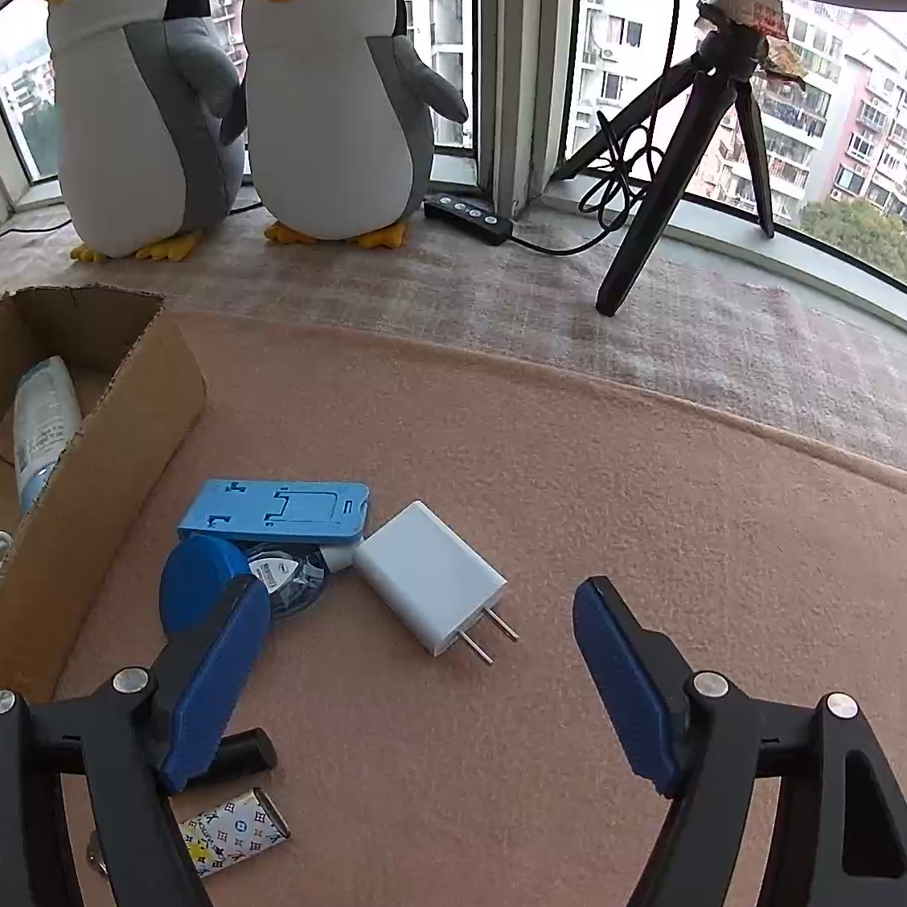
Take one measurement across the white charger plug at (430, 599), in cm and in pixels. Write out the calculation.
Actual span ≈ 3.5 cm
Opposite edges: (403, 623), (480, 556)
Apparent span = √((480 − 403)² + (623 − 556)²) = 102 px
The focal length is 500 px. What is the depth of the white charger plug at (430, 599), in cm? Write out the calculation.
Distance from the camera = focal length × actual span / apparent span = 500 × 3.5 / 102 = 17.2 cm
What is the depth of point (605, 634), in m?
0.09
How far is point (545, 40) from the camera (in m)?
0.23
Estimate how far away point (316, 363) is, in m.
0.26
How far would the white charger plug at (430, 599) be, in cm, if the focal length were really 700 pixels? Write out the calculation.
Distance from the camera = focal length × actual span / apparent span = 700 × 3.5 / 102 = 24.0 cm
